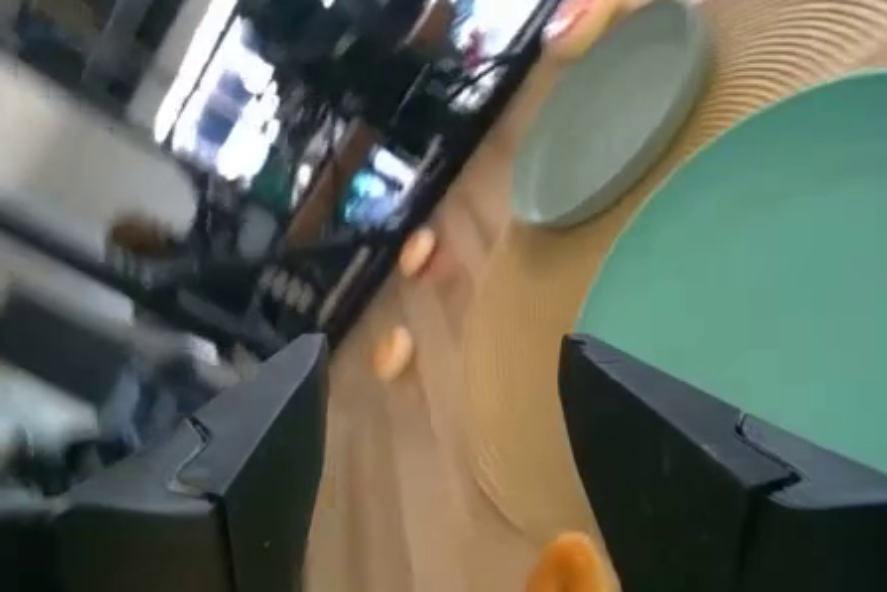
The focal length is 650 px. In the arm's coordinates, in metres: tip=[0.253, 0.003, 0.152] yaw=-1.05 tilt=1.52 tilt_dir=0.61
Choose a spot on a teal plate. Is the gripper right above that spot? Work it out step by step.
Teal plate: pixel (838, 273)
Going straight down, the gripper lands: right of the image
Gap right in the image ≈ 0.035 m (measured in the arm's xy plane; from this camera angle, the point appears left of the landing spot)
Gap up in the image ≈ 0.125 m
Image right, in the arm's axes = (cos(yaw), sin(yaw)) = (cos(-1.05), sin(-1.05)) = (0.498, -0.867)
Image up, in the arm's axes = (-sin(yaw), cos(yaw)) = (0.867, 0.498)
Move = gap right × image right + gap up × image up = 0.035 × (0.498, -0.867) + 0.125 × (0.867, 0.498) = (0.126, 0.032) m
Goal = tip + move = (0.253, 0.003) + (0.126, 0.032) = (0.379, 0.035) m
Length of the move = √(0.126² + 0.032²) = 0.130 m
Lined up (within 0.02 m)? 0.130 ≥ 0.02, so no
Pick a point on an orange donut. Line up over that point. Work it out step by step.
Orange donut: pixel (572, 577)
Going straight down, the gripper lands: right of the image
Gap right in the image ≈ -0.116 m
Gap up in the image ≈ 0.089 m
Image right, in the arm's axes = (cos(yaw), sin(yaw)) = (cos(-1.05), sin(-1.05)) = (0.498, -0.867)
Image up, in the arm's axes = (-sin(yaw), cos(yaw)) = (0.867, 0.498)
Move = gap right × image right + gap up × image up = -0.116 × (0.498, -0.867) + 0.089 × (0.867, 0.498) = (0.019, 0.145) m
Goal = tip + move = (0.253, 0.003) + (0.019, 0.145) = (0.272, 0.148) m
Length of the move = √(0.019² + 0.145²) = 0.146 m
Lined up already (within 0.02 m)? 0.146 ≥ 0.02, so no
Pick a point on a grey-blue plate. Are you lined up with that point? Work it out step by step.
Grey-blue plate: pixel (618, 114)
Going straight down, the gripper lands: right of the image
Gap right in the image ≈ 0.032 m (measured in the arm's xy plane; from this camera angle, the point appears left of the landing spot)
Gap up in the image ≈ 0.369 m
Image right, in the arm's axes = (cos(yaw), sin(yaw)) = (cos(-1.05), sin(-1.05)) = (0.498, -0.867)
Image up, in the arm's axes = (-sin(yaw), cos(yaw)) = (0.867, 0.498)
Move = gap right × image right + gap up × image up = 0.032 × (0.498, -0.867) + 0.369 × (0.867, 0.498) = (0.336, 0.156) m
Goal = tip + move = (0.253, 0.003) + (0.336, 0.156) = (0.589, 0.159) m
Length of the move = √(0.336² + 0.156²) = 0.370 m
Lined up (within 0.02 m)? 0.370 ≥ 0.02, so no
